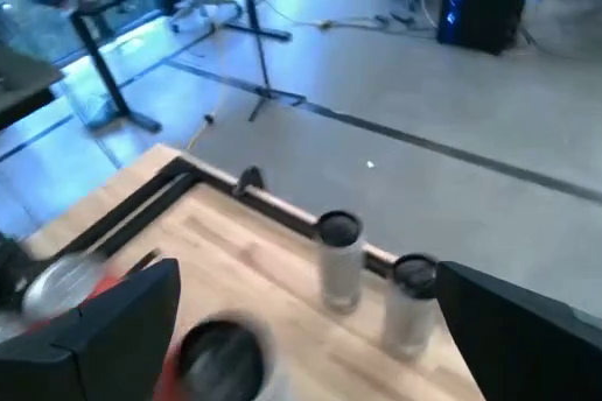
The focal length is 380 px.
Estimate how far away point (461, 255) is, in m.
1.52
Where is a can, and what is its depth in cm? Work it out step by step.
Location: (340, 238)
Edges: (318, 263), (363, 260)
Apparent span = √((363 - 318)² + (263 - 260)²) = 45 px
Real span ≈ 5.3 cm
Depth = focal length · real span / apparent span = 380 · 5.3 / 45 = 44.8 cm
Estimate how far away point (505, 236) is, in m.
1.55
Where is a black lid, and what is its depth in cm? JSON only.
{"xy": [412, 269], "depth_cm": 38.0}
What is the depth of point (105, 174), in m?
2.25
